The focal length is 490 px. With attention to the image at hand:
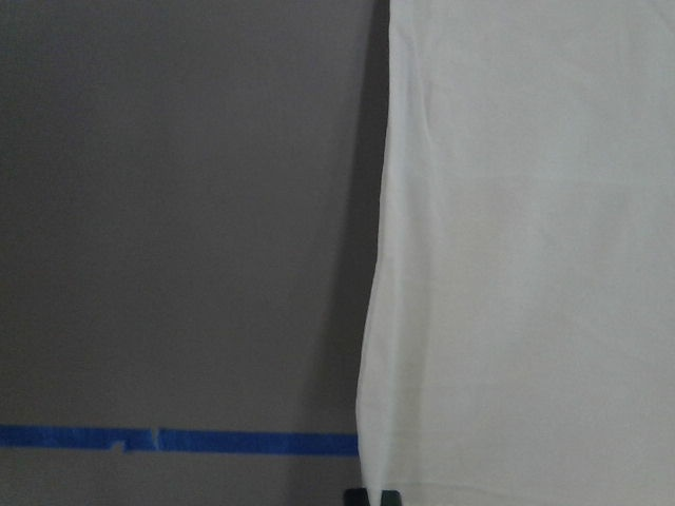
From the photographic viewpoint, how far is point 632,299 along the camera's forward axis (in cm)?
22.5

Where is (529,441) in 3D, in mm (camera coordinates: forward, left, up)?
(228, -89, -86)

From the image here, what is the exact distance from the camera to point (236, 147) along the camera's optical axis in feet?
0.70

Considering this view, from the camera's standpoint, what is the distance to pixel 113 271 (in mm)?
217

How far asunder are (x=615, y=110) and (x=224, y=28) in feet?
0.58

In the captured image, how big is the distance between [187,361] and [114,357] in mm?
33

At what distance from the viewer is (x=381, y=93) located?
212 millimetres

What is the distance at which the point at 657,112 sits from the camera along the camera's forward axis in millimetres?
221

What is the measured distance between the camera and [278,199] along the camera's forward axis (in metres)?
0.21

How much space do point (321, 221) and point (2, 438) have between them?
6.94 inches

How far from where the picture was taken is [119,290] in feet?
0.71

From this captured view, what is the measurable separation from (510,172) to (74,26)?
202 mm

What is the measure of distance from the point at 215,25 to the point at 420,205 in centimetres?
11.7

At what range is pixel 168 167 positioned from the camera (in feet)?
0.70

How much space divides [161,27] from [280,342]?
0.14m

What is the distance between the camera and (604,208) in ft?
0.73

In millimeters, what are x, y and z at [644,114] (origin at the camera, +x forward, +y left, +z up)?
(222, -139, 64)

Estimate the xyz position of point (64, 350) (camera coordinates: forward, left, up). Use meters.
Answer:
(0.220, 0.123, -0.043)
